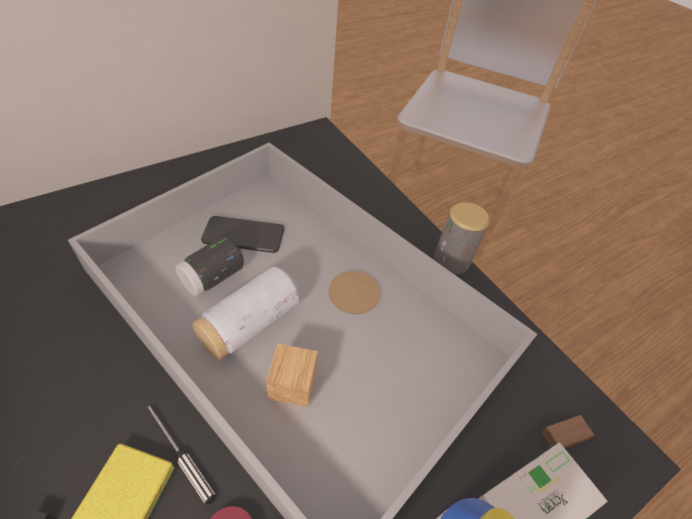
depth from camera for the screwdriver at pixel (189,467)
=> approximately 0.549 m
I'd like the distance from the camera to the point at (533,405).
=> approximately 0.655 m
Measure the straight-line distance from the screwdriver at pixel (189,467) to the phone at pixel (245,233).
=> approximately 0.399 m
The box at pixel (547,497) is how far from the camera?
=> approximately 0.508 m
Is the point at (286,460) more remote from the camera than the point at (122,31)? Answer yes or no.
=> no
